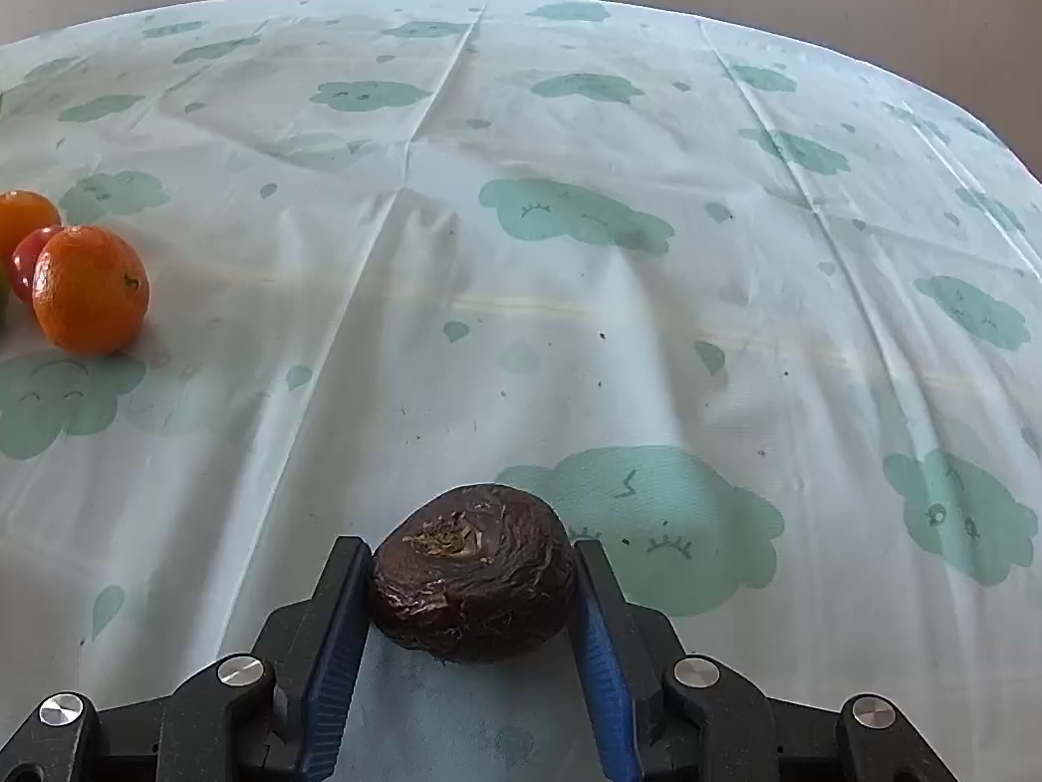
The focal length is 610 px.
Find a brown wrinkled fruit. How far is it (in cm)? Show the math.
Position in the image: (475, 573)
Opposite edges: (373, 572), (573, 572)
Span in pixels = 573 − 373 = 200 px
Actual span ≈ 3.5 cm
Distance from the camera = focal length × actual span / span in pixels = 610 × 3.5 / 200 = 10.7 cm
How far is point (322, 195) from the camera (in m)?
0.224
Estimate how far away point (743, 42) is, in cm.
40.6
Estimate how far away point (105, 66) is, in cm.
37.5
